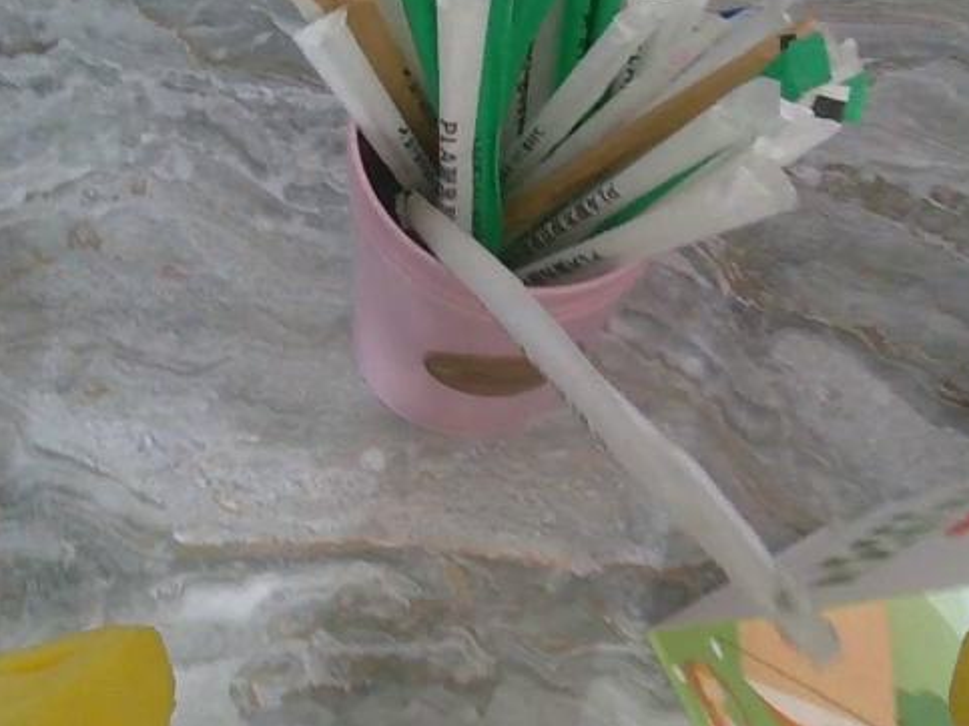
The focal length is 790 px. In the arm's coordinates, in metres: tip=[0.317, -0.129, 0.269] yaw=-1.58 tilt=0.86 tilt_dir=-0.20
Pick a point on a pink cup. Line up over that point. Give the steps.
Pink cup: at (442, 345)
Going straight down, the gripper lands at: (431, 690)
Error right in the image ≈ -0.009 m
Error up in the image ≈ 0.107 m
Image right, in the arm's axes = (cos(yaw), sin(yaw)) = (cos(-1.58), sin(-1.58)) = (-0.009, -1.000)
Image up, in the arm's axes = (-sin(yaw), cos(yaw)) = (1.000, -0.009)
Move = error right × image right + error up × image up = -0.009 × (-0.009, -1.000) + 0.107 × (1.000, -0.009) = (0.107, 0.008) m
New position = tip + move = (0.317, -0.129) + (0.107, 0.008) = (0.424, -0.121) m
Length of the move = √(0.107² + 0.008²) = 0.107 m
Lined up already (within 0.02 m)? 0.107 ≥ 0.02, so no
